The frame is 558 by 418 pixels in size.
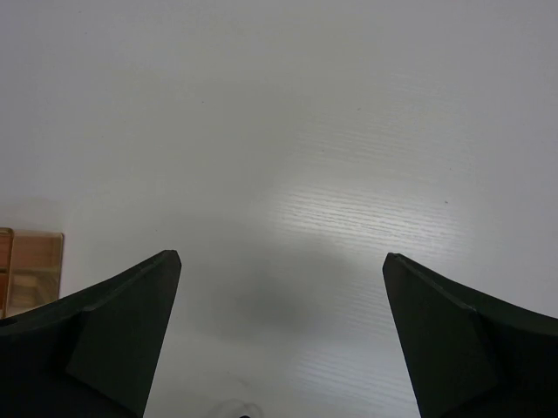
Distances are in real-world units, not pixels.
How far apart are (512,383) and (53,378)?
0.305 feet

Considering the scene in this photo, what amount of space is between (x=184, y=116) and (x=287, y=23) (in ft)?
0.45

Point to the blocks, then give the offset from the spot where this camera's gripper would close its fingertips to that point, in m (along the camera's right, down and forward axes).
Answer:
(30, 266), offset (-0.234, 0.028, 0.167)

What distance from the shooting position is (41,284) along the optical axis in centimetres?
32.4

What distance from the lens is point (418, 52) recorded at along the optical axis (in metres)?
0.33

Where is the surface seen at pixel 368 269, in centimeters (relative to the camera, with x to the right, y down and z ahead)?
(7.6, 5.2, 31.6)

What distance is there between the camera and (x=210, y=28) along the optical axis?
347 millimetres

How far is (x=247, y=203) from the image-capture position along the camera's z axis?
331 millimetres

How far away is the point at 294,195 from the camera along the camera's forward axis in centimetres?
32.7

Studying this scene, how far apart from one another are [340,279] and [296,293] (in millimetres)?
43

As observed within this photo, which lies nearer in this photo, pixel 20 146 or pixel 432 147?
pixel 432 147

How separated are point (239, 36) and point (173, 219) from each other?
195mm

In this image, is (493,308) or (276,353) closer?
(493,308)

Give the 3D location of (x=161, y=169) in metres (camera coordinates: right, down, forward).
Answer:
(-0.123, -0.044, 0.341)

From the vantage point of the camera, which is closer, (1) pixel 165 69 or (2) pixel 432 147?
(2) pixel 432 147

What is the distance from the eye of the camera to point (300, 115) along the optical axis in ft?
1.09

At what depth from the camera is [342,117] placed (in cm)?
32.8

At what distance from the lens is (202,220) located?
0.33m
